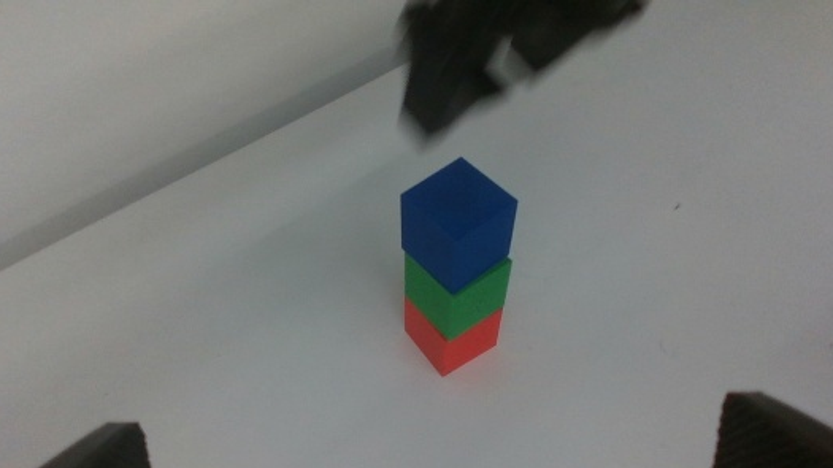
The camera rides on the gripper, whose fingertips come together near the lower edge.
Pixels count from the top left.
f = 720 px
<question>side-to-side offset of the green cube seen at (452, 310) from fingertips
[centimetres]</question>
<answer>2.9 cm to the right</answer>
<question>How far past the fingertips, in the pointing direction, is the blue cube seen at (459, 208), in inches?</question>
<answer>approximately 11.7 in</answer>
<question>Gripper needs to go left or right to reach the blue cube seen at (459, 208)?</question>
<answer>right</answer>
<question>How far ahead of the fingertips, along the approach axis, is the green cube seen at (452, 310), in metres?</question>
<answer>approximately 0.315 m</answer>
